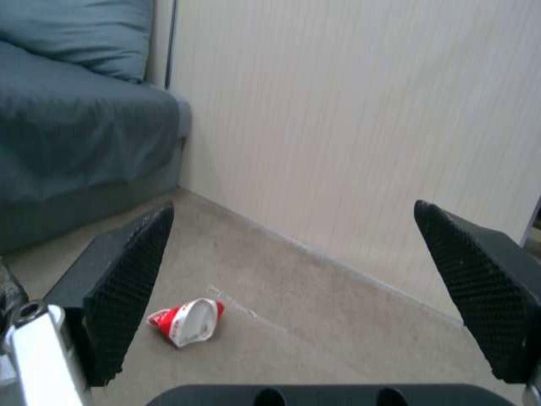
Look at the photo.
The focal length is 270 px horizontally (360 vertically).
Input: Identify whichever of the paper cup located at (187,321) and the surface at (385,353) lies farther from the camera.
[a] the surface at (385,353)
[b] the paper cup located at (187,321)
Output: [a] the surface at (385,353)
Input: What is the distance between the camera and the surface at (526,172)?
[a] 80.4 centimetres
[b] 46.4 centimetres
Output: [a] 80.4 centimetres
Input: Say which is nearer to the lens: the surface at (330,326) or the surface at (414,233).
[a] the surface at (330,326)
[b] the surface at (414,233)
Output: [a] the surface at (330,326)
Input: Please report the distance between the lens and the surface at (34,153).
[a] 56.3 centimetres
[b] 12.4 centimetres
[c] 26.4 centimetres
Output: [a] 56.3 centimetres
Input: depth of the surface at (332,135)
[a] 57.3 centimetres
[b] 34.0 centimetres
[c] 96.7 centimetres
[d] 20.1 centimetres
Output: [c] 96.7 centimetres
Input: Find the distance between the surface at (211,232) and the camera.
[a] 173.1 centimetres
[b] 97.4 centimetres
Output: [b] 97.4 centimetres
